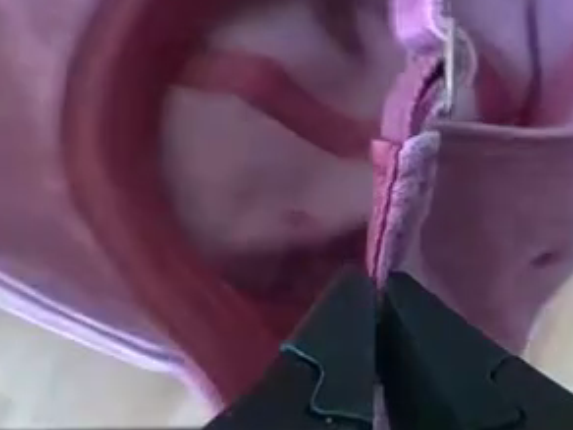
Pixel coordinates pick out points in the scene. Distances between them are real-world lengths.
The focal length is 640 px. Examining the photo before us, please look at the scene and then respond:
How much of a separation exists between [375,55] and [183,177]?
7.3 centimetres

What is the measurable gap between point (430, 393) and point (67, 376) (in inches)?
6.04

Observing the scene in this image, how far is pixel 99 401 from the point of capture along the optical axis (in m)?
0.203

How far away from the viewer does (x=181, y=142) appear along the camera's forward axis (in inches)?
7.97

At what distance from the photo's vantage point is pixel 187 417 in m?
0.215

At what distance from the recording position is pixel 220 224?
206 mm

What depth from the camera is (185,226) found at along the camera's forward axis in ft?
0.669

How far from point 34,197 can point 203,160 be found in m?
0.050

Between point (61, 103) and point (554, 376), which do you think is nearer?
point (61, 103)

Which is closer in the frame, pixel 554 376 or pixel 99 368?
pixel 99 368

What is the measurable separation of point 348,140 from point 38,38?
0.098 m

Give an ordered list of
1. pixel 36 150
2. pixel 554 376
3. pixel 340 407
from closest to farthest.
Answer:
1. pixel 340 407
2. pixel 36 150
3. pixel 554 376

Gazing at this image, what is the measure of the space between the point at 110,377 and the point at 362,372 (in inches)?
5.99

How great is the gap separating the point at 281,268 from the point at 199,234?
0.028 meters

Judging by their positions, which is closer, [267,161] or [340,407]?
[340,407]

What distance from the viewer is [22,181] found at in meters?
0.187

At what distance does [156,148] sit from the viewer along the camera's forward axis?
0.658 ft

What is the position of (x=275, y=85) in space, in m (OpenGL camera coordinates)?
(-0.003, 0.042, -0.205)

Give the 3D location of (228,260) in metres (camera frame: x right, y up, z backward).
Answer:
(-0.018, -0.014, -0.206)

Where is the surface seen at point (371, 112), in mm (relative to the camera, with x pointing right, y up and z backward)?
(28, 33, -206)

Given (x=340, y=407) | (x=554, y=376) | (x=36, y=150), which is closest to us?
(x=340, y=407)

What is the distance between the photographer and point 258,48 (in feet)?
0.666

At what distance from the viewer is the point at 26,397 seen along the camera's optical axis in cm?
19.4
